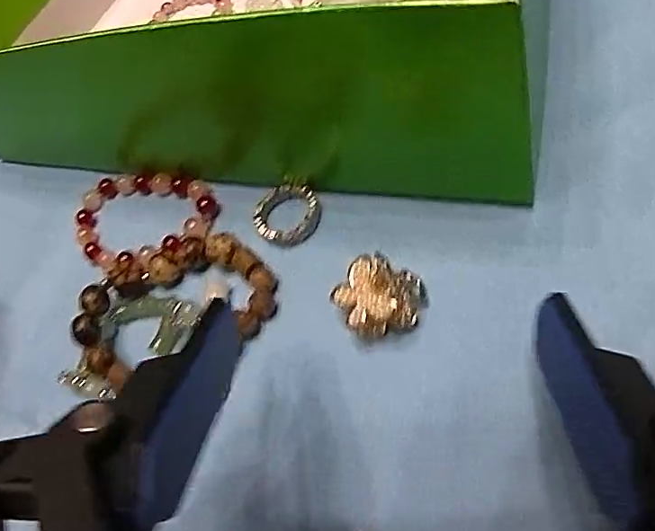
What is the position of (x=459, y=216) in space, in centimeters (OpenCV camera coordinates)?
(4.0, -1.5, 16.3)

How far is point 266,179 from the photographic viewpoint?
0.19 metres

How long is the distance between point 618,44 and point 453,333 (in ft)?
0.42

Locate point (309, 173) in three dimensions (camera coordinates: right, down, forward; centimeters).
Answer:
(-0.6, -2.9, 17.7)

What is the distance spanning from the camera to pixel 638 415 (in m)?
0.07

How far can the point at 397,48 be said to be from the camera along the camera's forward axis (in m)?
0.12

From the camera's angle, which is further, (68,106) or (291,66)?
(68,106)

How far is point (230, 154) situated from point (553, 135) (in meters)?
0.11

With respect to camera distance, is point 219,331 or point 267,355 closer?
point 219,331

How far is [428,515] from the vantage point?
12.5 centimetres

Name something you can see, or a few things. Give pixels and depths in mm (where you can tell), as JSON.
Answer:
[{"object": "red-and-white bead bracelet", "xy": [141, 208]}, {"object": "silver ring", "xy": [287, 215]}, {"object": "gold flower brooch", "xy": [377, 294], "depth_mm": 145}]

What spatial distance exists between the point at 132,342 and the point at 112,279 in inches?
0.90

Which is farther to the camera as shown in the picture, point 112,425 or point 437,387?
point 437,387

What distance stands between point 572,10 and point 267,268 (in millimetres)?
156

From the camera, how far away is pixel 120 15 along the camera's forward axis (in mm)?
303

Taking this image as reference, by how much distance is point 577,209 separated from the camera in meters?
0.15

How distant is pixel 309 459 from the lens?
0.14m

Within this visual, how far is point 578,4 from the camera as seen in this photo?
19.1 centimetres
